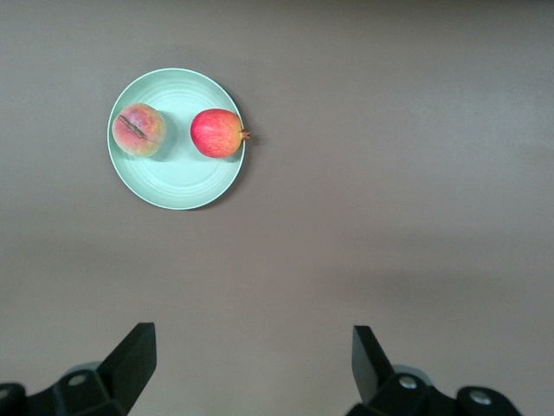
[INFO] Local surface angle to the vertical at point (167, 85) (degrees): 69
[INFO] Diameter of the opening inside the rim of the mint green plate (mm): 213
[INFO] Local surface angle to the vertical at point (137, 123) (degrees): 74
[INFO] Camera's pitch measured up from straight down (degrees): 9
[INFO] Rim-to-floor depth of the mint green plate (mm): 20
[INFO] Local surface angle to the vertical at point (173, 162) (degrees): 89
